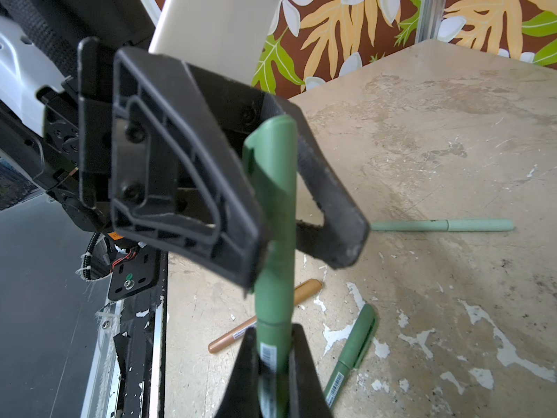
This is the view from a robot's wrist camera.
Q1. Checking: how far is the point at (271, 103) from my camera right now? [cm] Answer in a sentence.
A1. From where the picture was taken, the point at (271, 103) is about 11.0 cm away.

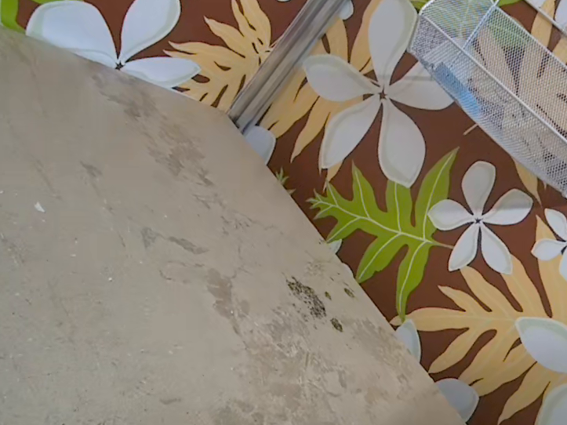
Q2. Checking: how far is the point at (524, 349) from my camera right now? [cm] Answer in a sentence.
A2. From where the picture was taken, the point at (524, 349) is about 66.6 cm away.

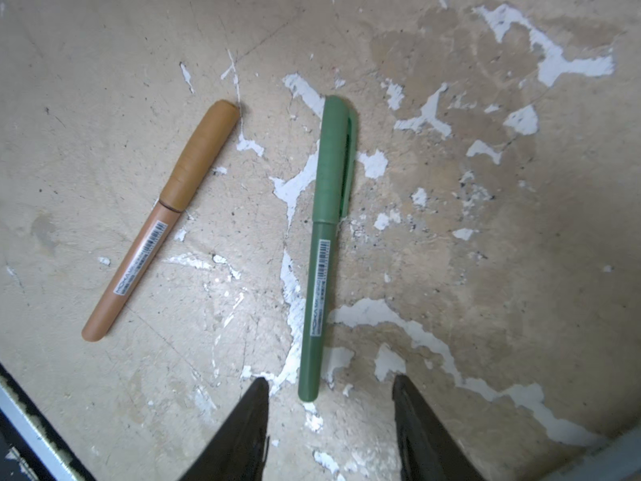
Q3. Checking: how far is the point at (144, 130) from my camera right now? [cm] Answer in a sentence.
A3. From where the picture was taken, the point at (144, 130) is about 15.6 cm away.

